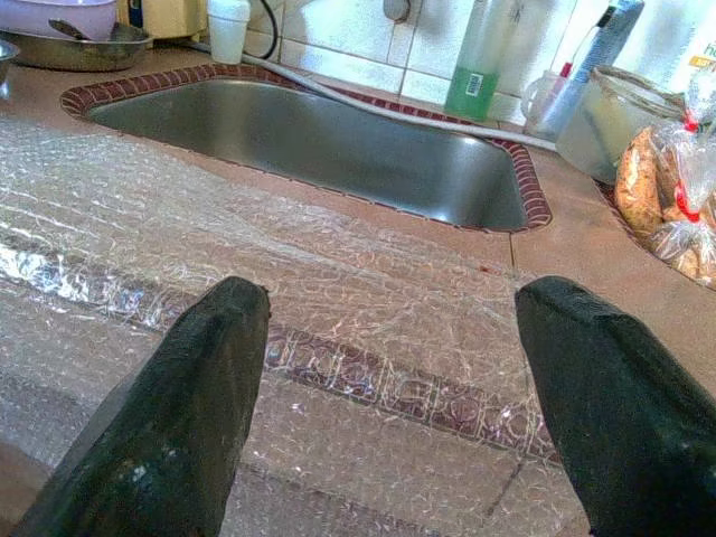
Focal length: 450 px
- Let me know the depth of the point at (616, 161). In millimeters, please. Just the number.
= 476
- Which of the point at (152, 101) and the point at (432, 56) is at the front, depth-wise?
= point at (152, 101)
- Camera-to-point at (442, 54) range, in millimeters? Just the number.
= 637
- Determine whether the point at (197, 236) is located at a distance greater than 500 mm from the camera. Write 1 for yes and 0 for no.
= 0
